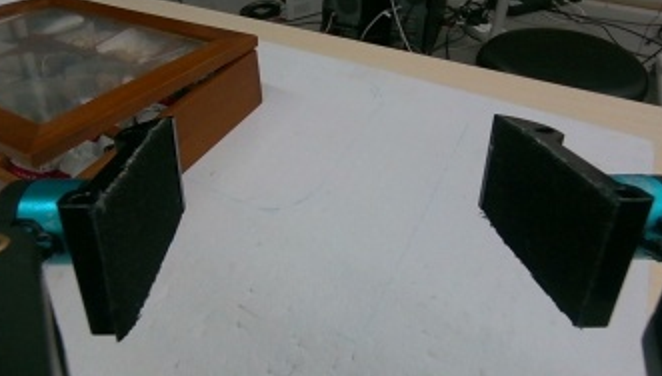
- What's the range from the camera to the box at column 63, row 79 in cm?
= 31.3
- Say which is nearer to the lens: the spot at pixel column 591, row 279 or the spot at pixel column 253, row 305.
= spot at pixel column 591, row 279
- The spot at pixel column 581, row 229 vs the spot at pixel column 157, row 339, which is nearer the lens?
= spot at pixel column 581, row 229
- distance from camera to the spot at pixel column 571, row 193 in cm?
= 8.5
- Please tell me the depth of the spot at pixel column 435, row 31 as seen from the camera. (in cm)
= 180.3
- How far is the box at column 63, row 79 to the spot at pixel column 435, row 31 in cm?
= 171.5
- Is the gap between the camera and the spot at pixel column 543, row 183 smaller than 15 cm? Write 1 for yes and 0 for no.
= 1
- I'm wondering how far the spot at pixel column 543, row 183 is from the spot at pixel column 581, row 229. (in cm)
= 1.3
